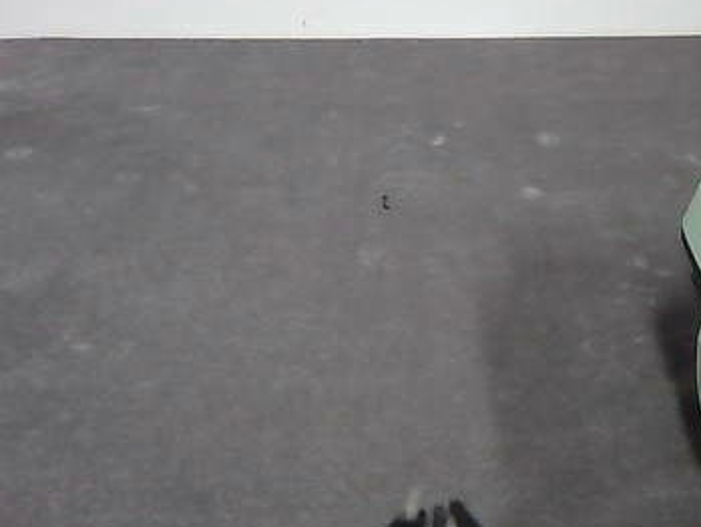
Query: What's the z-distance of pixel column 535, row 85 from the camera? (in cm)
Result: About 59 cm from the camera.
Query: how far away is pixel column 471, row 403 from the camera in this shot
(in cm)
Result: Close to 32 cm.
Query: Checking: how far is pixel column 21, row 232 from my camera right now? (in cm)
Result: Somewhere near 45 cm.
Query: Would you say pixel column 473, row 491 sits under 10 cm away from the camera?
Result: no
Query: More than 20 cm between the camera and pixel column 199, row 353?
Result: yes
